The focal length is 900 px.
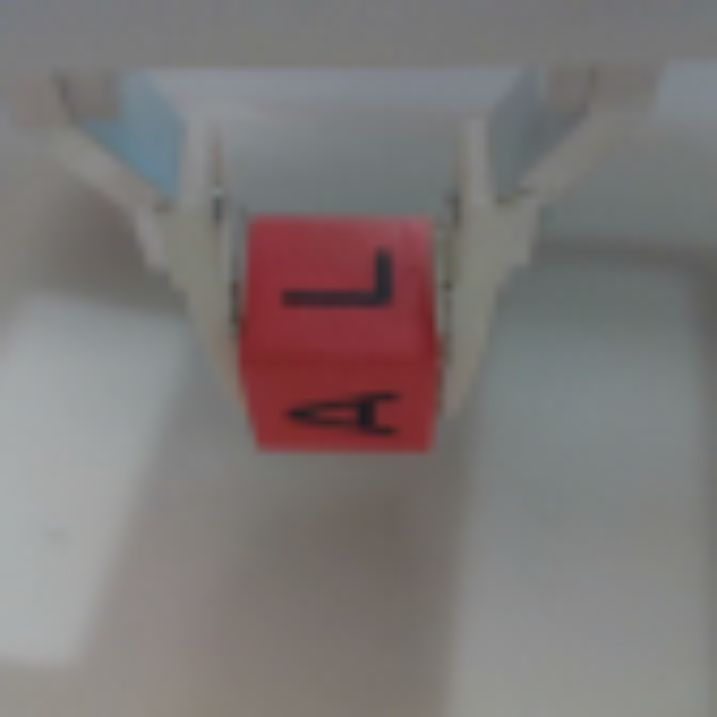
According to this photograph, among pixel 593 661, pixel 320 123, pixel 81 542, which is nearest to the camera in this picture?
pixel 593 661

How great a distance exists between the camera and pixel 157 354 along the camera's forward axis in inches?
8.92

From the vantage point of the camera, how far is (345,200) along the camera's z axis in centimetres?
25.2

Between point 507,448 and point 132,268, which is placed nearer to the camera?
point 507,448

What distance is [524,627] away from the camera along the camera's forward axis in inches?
7.11

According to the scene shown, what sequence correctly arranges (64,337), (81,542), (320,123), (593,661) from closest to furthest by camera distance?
(593,661), (81,542), (64,337), (320,123)

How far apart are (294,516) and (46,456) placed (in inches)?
2.44

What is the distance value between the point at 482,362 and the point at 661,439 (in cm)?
4.4

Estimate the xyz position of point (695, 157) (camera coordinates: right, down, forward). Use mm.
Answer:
(91, -56, 250)

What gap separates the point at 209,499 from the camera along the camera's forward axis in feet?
0.663

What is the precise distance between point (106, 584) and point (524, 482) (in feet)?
0.305

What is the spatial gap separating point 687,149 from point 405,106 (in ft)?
0.268

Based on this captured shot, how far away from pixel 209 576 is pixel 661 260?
136 mm

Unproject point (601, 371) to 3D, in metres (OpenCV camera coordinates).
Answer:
(0.055, 0.003, 0.213)

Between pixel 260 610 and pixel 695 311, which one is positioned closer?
pixel 260 610

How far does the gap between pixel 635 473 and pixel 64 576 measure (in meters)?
0.126

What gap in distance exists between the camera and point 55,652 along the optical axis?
18.6 cm

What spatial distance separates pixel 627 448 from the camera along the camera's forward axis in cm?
20.1

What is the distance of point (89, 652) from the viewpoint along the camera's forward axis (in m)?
0.185

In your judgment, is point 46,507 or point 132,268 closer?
point 46,507

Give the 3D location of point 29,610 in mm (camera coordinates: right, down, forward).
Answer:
(-71, 53, 191)

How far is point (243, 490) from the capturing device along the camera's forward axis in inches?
7.98

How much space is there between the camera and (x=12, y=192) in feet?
0.869
